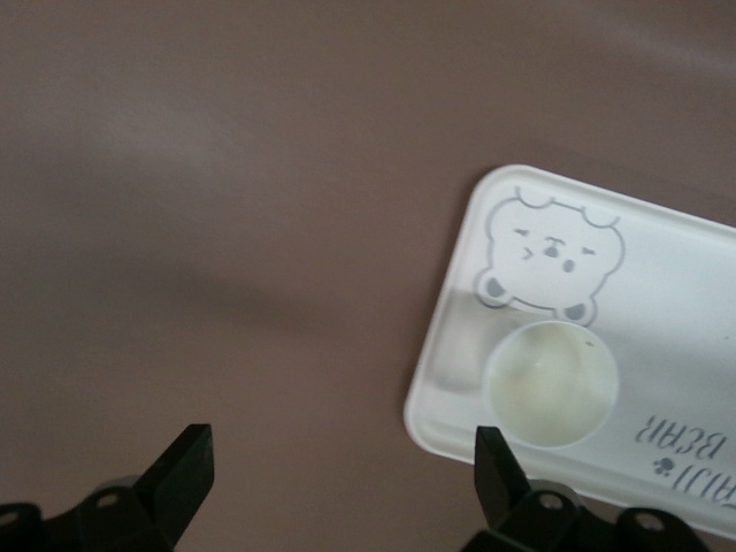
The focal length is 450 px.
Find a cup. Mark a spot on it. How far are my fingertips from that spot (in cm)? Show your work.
Where the fingertips would meet: pixel (343, 449), depth ≈ 16.4 cm
Cup: pixel (550, 383), depth ≈ 33.5 cm
Ahead = object depth - fingertip depth = 33.5 - 16.4 = 17.1 cm
Right of the fingertips ≈ 14.5 cm
Down from the fingertips ≈ 1.5 cm
Total distance = √(ahead² + right² + down²) = √(17.1² + 14.5² + 1.5²) = 22.5 cm
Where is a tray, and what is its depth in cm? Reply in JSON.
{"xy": [689, 289], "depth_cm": 32.7}
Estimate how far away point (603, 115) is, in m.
0.316
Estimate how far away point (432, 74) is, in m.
0.316
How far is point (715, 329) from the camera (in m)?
0.330
